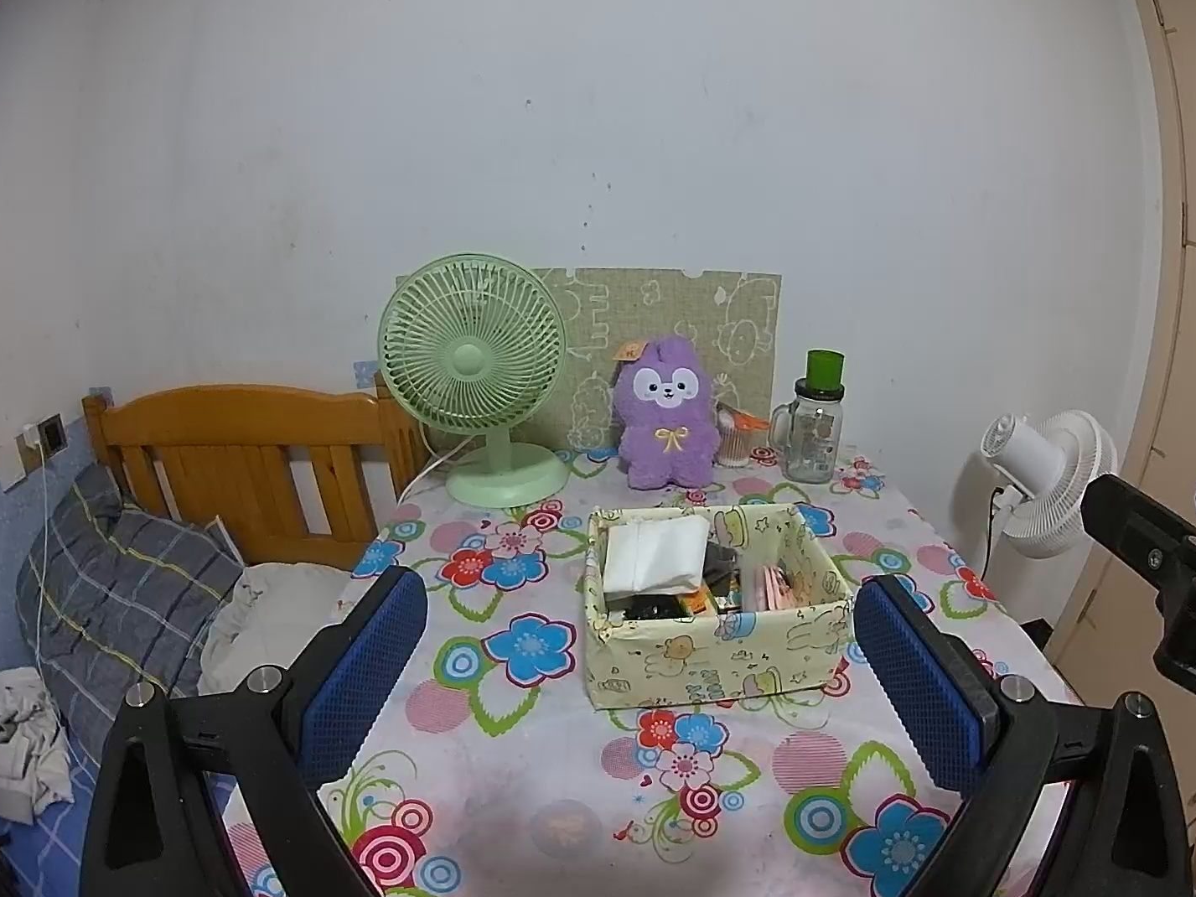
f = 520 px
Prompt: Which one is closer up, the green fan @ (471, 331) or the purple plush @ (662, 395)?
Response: the green fan

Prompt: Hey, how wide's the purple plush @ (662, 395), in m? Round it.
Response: 0.13 m

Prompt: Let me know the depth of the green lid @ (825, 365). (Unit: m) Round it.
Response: 0.67 m

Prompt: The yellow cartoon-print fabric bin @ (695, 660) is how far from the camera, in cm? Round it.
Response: 34 cm

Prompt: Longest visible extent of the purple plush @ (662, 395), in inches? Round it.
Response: 8 in

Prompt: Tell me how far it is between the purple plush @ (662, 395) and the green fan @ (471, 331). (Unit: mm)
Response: 285 mm

